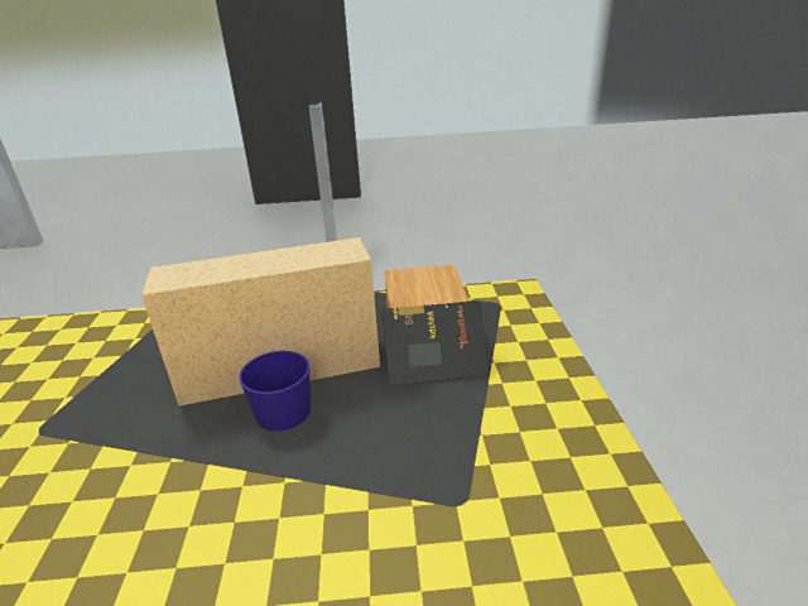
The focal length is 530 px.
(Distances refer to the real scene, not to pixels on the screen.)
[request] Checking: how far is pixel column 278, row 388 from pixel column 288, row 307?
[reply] Roughly 3.3 inches
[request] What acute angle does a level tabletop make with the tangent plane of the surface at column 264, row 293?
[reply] Roughly 90 degrees
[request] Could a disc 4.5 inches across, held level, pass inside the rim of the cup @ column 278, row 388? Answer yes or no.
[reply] No
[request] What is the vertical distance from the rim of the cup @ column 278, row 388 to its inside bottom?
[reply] Roughly 1.8 inches
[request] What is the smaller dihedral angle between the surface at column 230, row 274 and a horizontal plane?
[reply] Roughly 1 degree
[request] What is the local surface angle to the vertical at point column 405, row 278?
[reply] Roughly 90 degrees
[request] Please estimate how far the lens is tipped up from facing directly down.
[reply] Roughly 59 degrees
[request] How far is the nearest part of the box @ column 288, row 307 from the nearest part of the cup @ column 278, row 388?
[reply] Roughly 0.3 inches
